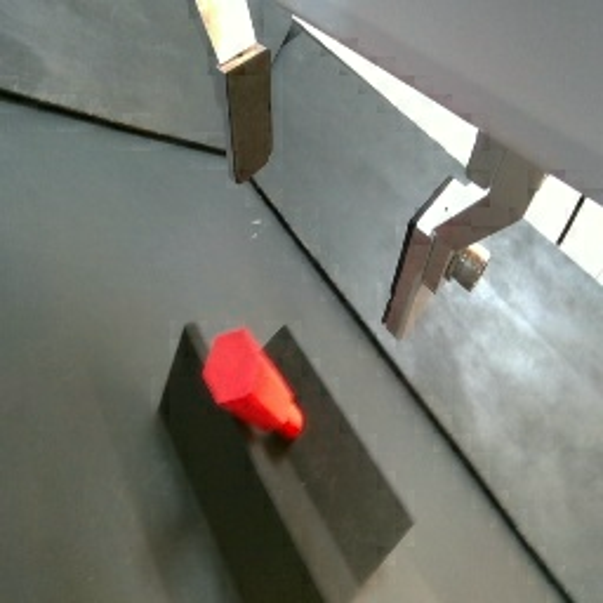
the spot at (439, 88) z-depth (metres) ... 0.068
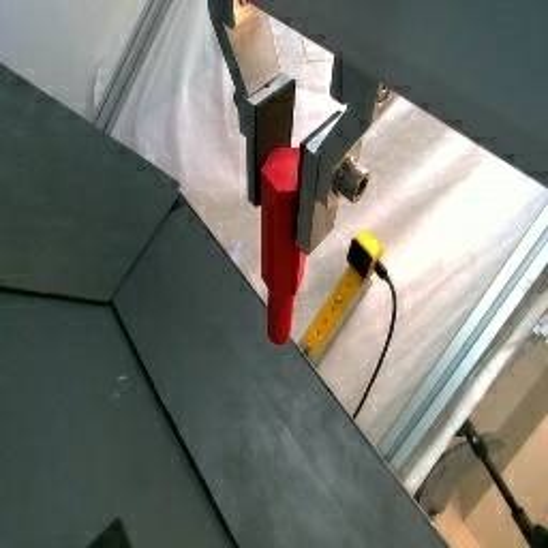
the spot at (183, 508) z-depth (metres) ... 0.380
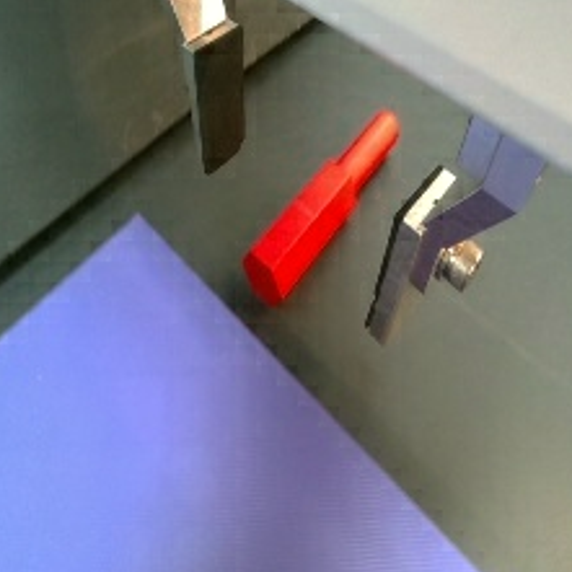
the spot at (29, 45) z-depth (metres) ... 0.176
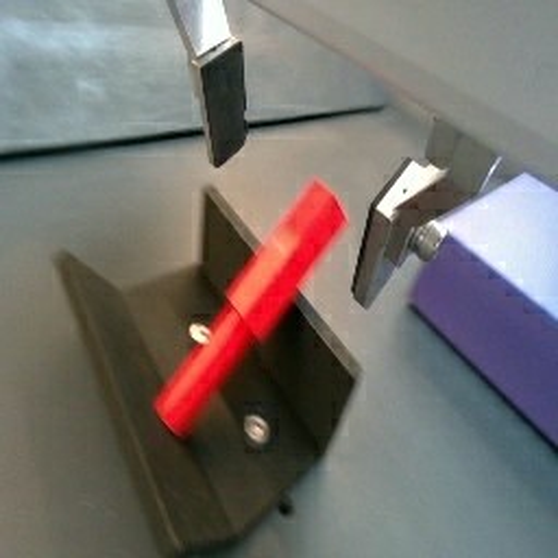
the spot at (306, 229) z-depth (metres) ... 0.141
